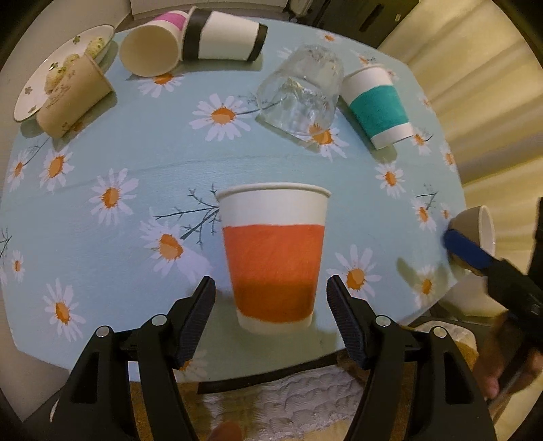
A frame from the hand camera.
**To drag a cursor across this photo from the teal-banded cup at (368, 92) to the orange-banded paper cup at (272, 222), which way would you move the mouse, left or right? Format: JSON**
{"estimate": "left"}

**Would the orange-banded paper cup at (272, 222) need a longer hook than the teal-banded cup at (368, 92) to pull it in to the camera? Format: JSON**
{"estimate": "no"}

